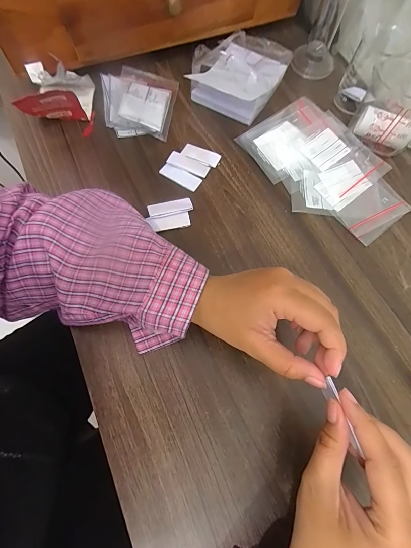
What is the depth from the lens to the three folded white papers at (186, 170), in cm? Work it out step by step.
Opposite edges: (171, 152), (207, 174)
Real size across the view ≈ 4.8 cm
Size in the image = √((207 - 171)² + (174 - 152)²) = 42 px
Focal length ≈ 290 px
Distance from the camera = focal length × real size / size in the image = 290 × 4.8 / 42 = 33.1 cm
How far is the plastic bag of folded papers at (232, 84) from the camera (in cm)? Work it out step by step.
Opposite edges: (194, 52), (276, 89)
Real size across the view ≈ 11.0 cm
Size in the image = √((276 - 194)² + (89 - 52)²) = 90 px
Distance from the camera = focal length × real size / size in the image = 290 × 11.0 / 90 = 35.4 cm
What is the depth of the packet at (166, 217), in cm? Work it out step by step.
Opposite edges: (145, 218), (192, 210)
Real size across the view ≈ 5.0 cm
Size in the image = √((192 - 145)² + (218 - 210)²) = 48 px
Distance from the camera = focal length × real size / size in the image = 290 × 5.0 / 48 = 30.2 cm
